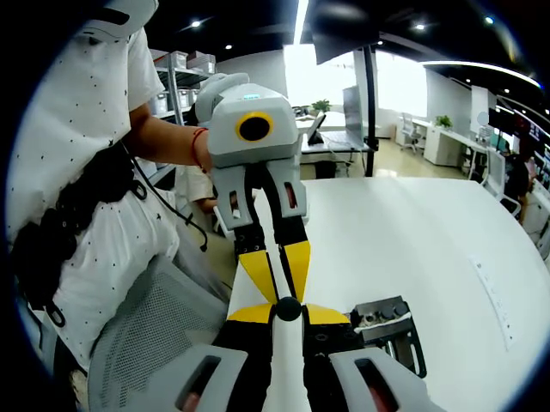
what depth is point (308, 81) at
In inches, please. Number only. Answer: 127.0
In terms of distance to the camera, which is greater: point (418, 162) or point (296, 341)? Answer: point (418, 162)
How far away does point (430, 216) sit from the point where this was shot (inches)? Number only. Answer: 16.7
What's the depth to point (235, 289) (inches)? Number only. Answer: 13.0
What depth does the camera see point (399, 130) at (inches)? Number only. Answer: 122.9
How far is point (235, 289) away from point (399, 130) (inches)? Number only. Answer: 172.6
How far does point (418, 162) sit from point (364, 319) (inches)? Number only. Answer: 136.9
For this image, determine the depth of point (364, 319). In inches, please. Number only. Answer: 8.2
